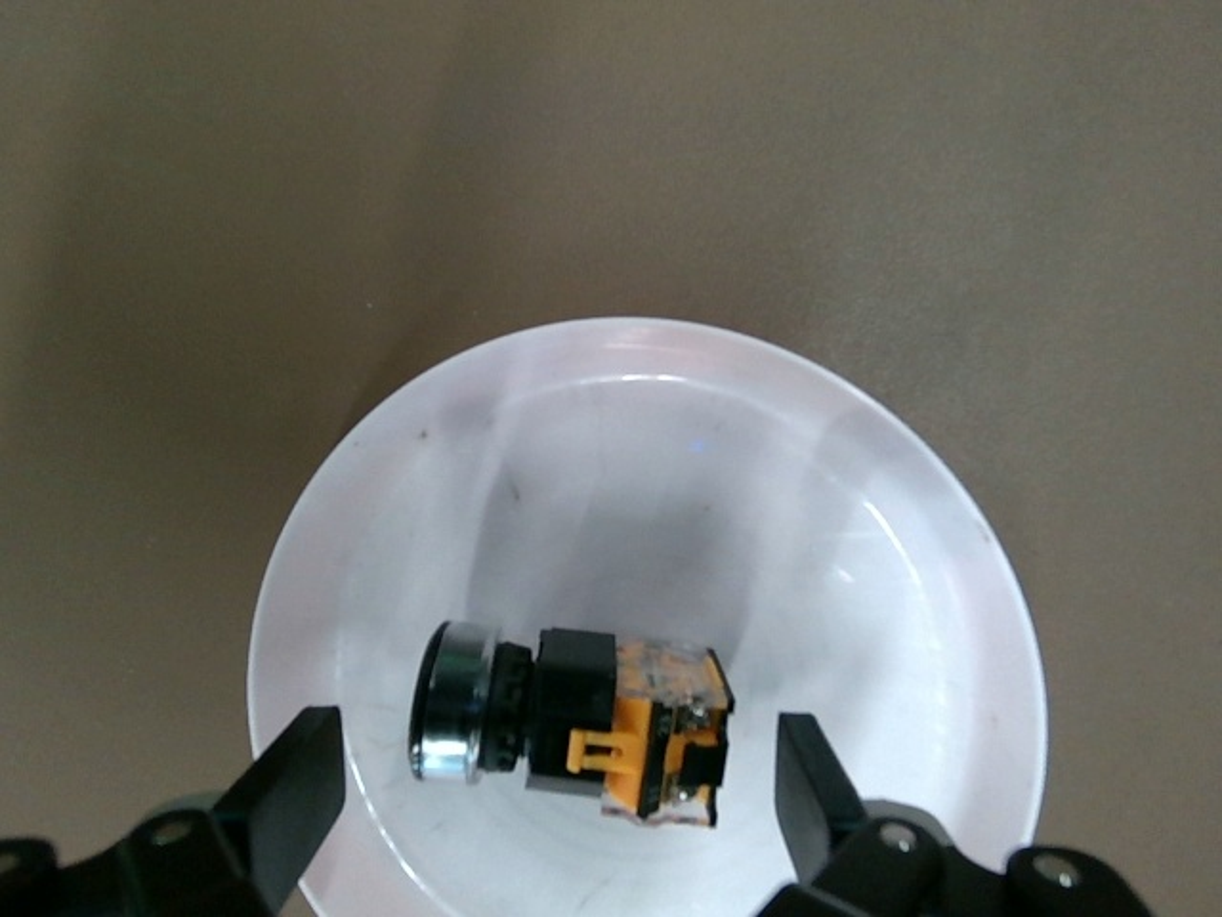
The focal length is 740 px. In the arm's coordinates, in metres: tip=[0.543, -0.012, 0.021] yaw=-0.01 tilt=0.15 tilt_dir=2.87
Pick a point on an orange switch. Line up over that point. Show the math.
Orange switch: pixel (573, 726)
Spot straight below the gripper: (567, 730)
Offset right in the image ≈ 0.003 m
Offset up in the image ≈ 0.005 m
Image right, in the arm's axes = (cos(yaw), sin(yaw)) = (cos(-0.01), sin(-0.01)) = (1.000, -0.010)
Image up, in the arm's axes = (-sin(yaw), cos(yaw)) = (0.010, 1.000)
Move = offset right × image right + offset up × image up = 0.003 × (1.000, -0.010) + 0.005 × (0.010, 1.000) = (0.003, 0.005) m
New position = tip + move = (0.543, -0.012) + (0.003, 0.005) = (0.546, -0.007) m
Length of the move = √(0.003² + 0.005²) = 0.006 m
Lined up to begin with (within 0.02 m)? 0.006 < 0.02, so yes
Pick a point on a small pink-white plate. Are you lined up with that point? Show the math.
Small pink-white plate: pixel (860, 535)
Spot straight below the gripper: (567, 730)
Offset right in the image ≈ 0.067 m
Offset up in the image ≈ 0.041 m
Image right, in the arm's axes = (cos(yaw), sin(yaw)) = (cos(-0.01), sin(-0.01)) = (1.000, -0.010)
Image up, in the arm's axes = (-sin(yaw), cos(yaw)) = (0.010, 1.000)
Move = offset right × image right + offset up × image up = 0.067 × (1.000, -0.010) + 0.041 × (0.010, 1.000) = (0.067, 0.040) m
New position = tip + move = (0.543, -0.012) + (0.067, 0.040) = (0.610, 0.028) m
Length of the move = √(0.067² + 0.040²) = 0.078 m
Lined up (within 0.02 m)? 0.078 ≥ 0.02, so no
